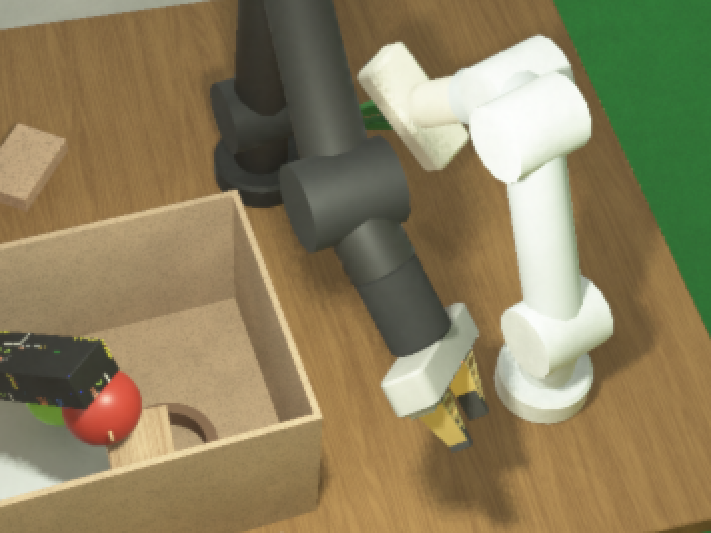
Between pixel (539, 139) and the box located at (23, 167), how far is it? I need it in feet.
Answer: About 2.0 feet.
Give me the depth of pixel (167, 213). I need it in feet.
Answer: About 4.7 feet.
Looking at this photo, what's the depth of the box located at (23, 167)? I need it in feet.
Answer: About 5.4 feet.
For this image, is pixel (559, 369) less than 10 feet away from the camera? Reply YES or NO.
Answer: YES.
How far apart, point to point, are pixel (559, 369) and pixel (131, 363)? I need it in feet.
Answer: About 1.4 feet.
Can you estimate how far pixel (113, 437) is from pixel (91, 509)? I need it in feet.
Answer: About 0.2 feet.
Depth reading at pixel (625, 409)? I need it in feet.
Answer: About 5.1 feet.
What's the distance from my viewpoint to pixel (91, 509)? I need it in feet.
Answer: About 4.3 feet.
